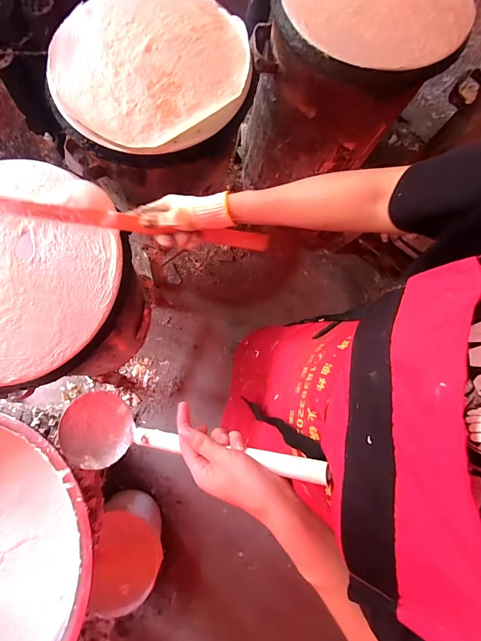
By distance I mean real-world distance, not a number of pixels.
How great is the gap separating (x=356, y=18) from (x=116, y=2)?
474mm

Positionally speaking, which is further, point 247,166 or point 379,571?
point 247,166

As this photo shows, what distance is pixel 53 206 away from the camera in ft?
1.553

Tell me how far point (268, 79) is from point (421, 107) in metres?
1.143

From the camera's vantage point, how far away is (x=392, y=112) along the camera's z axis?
78.7 cm

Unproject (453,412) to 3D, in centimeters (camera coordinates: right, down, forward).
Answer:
(12.4, 5.3, 23.4)

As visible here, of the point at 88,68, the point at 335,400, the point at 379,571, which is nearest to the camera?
the point at 379,571

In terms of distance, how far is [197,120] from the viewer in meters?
0.563

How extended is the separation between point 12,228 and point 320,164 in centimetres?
78.2

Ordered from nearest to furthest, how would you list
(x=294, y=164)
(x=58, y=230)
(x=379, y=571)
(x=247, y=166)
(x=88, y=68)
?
(x=379, y=571)
(x=58, y=230)
(x=88, y=68)
(x=294, y=164)
(x=247, y=166)

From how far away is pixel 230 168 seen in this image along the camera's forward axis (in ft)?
4.818

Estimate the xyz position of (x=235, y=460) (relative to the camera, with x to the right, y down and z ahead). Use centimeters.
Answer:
(-1.2, 13.2, 33.6)

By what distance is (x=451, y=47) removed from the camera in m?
0.684

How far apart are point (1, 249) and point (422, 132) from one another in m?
1.863

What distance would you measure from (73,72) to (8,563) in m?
0.943

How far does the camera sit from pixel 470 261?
26.4 cm

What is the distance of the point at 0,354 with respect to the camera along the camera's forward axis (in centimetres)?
45.2

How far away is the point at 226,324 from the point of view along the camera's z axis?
4.689 feet

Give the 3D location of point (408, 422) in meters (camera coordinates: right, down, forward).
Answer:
(0.108, 0.066, 0.256)

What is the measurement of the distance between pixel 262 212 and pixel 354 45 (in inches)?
17.60

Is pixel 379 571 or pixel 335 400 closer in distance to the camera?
pixel 379 571

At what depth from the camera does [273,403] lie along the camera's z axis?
57.0 cm
